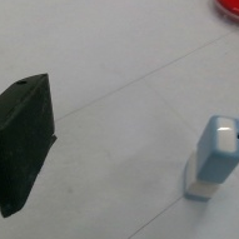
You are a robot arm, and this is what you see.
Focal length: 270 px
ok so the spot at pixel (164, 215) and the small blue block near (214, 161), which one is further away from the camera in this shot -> the spot at pixel (164, 215)
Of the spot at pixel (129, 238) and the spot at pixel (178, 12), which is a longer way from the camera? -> the spot at pixel (178, 12)
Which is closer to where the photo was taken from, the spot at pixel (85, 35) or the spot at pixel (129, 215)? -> the spot at pixel (129, 215)
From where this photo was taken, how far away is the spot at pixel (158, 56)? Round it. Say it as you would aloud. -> twenty-three centimetres
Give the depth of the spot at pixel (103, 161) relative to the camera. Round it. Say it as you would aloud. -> eighteen centimetres
